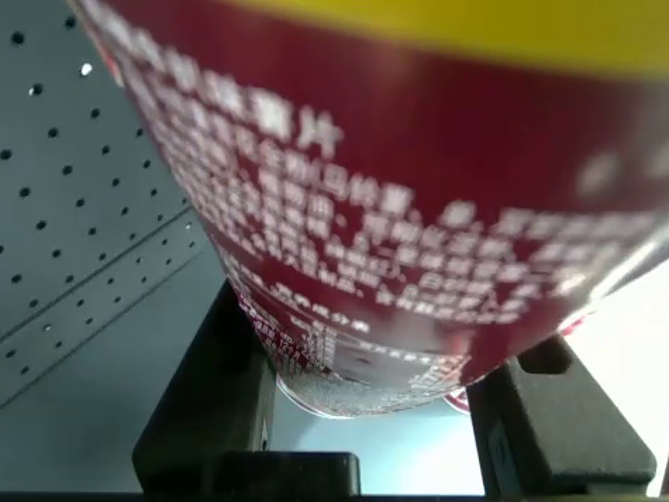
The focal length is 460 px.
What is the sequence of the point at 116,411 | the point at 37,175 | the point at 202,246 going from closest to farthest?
the point at 37,175, the point at 116,411, the point at 202,246

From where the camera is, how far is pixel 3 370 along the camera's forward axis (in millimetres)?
271

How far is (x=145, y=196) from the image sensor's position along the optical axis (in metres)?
0.305

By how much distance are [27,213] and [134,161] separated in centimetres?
6.8

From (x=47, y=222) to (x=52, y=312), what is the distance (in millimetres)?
66

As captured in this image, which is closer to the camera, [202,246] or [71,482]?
[71,482]

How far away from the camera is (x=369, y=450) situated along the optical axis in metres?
0.301

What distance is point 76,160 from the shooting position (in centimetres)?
24.6

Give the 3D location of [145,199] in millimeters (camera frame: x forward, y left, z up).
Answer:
(305, 126, 34)

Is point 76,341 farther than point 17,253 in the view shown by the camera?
Yes

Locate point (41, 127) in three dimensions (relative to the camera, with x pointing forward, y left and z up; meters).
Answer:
(0.220, 0.142, 0.060)

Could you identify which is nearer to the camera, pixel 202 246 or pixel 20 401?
pixel 20 401

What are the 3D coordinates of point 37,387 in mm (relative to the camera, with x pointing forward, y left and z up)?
(291, 192, -88)

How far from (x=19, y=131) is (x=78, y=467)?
0.626ft

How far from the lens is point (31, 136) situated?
0.218 m

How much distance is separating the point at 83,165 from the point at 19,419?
16.3 cm

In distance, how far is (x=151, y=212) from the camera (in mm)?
316

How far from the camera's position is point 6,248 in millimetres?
237

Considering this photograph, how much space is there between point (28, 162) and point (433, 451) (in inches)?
11.73

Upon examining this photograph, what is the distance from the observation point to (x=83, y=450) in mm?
271

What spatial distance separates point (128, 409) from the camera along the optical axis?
292 mm

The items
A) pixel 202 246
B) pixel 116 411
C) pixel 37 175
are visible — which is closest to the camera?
pixel 37 175

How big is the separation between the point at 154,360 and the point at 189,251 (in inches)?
3.65
